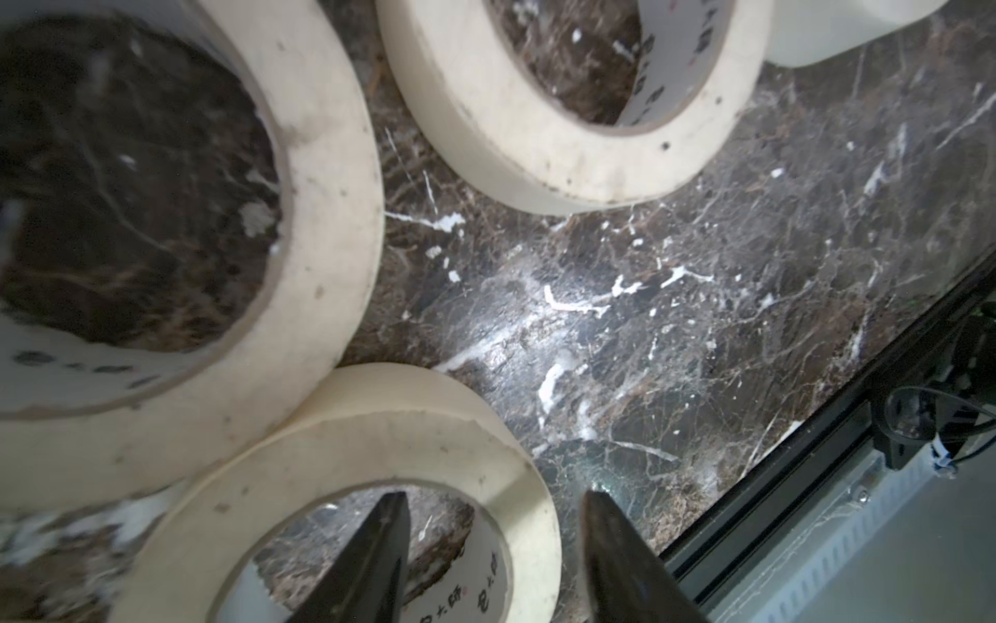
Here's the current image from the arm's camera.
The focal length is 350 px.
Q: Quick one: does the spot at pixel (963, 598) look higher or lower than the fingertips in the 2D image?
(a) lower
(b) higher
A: a
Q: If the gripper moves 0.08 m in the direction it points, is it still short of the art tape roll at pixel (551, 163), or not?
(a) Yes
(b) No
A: b
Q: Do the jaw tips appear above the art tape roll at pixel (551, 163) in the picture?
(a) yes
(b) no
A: b
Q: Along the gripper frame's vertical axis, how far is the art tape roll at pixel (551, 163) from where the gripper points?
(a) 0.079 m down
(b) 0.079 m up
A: b
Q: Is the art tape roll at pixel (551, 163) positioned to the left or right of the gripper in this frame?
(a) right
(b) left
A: a
